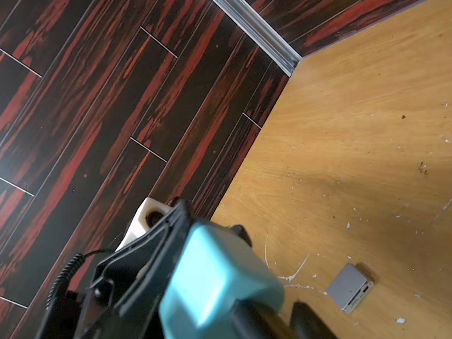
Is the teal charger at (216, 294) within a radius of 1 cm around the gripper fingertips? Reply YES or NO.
NO

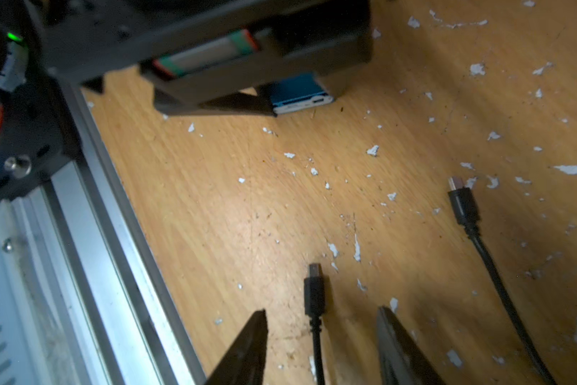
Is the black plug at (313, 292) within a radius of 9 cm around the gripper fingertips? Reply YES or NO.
YES

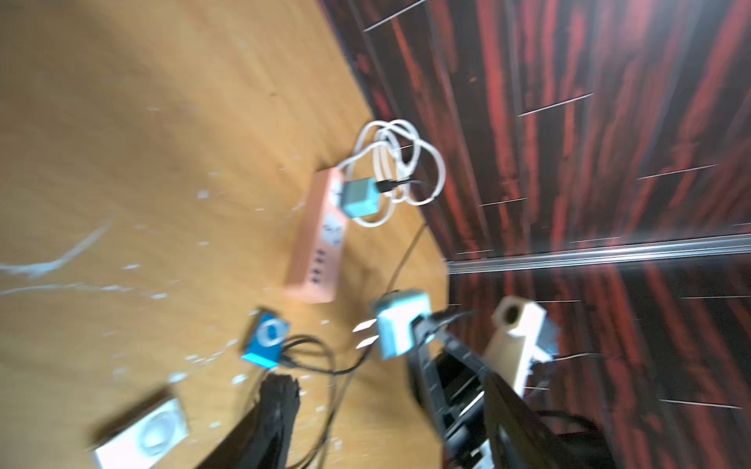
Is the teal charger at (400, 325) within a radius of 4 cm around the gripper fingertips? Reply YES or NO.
NO

